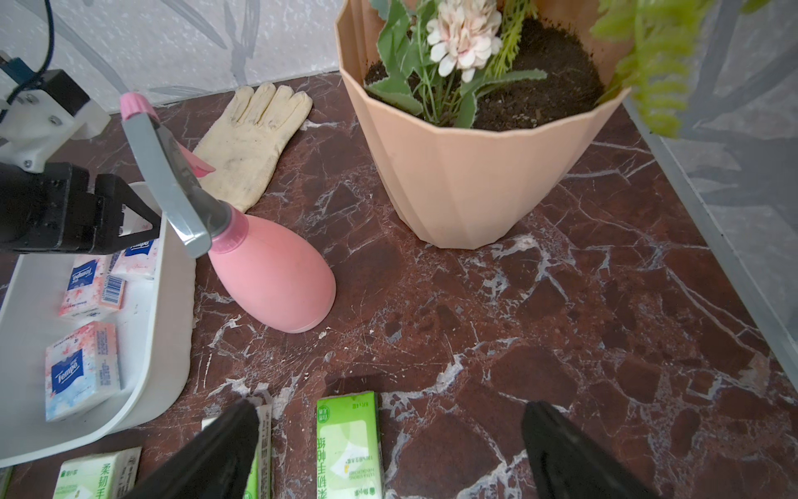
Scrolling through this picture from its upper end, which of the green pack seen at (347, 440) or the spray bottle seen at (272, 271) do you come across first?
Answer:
the spray bottle
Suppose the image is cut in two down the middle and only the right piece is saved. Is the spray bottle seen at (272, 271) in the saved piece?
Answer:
no
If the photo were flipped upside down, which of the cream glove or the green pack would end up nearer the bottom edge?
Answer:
the cream glove
